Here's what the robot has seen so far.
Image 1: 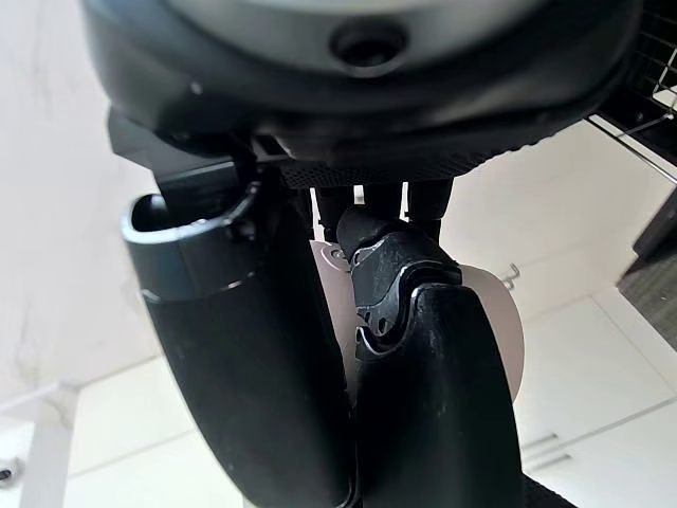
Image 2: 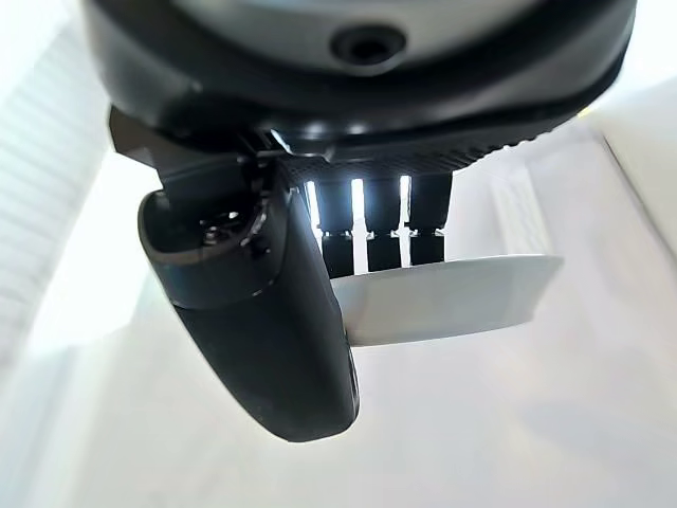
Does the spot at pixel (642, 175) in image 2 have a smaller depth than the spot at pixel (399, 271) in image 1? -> Nope
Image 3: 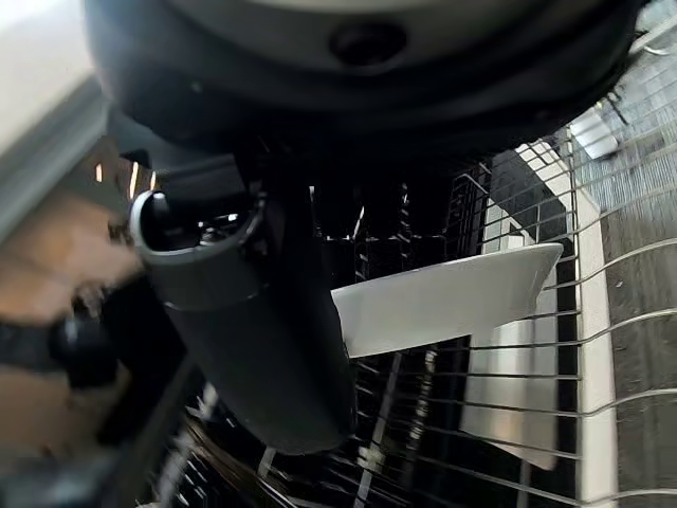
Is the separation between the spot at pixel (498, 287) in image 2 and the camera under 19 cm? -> Yep
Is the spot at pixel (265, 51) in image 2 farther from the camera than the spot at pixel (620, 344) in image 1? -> Nope
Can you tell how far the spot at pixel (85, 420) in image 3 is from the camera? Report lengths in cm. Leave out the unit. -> 15.0
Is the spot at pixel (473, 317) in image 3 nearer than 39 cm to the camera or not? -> Yep
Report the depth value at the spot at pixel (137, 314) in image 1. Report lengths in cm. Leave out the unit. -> 84.0
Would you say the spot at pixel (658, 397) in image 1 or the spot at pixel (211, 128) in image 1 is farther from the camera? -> spot at pixel (658, 397) in image 1
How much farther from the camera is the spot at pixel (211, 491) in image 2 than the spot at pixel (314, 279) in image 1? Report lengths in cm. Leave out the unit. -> 52.8
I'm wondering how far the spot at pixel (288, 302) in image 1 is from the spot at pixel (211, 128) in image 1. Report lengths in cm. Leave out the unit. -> 3.3
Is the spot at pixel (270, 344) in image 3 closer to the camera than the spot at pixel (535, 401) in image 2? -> Yep
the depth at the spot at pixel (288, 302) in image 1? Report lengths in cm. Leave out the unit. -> 6.0
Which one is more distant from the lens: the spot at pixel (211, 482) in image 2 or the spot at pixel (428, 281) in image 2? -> spot at pixel (211, 482) in image 2
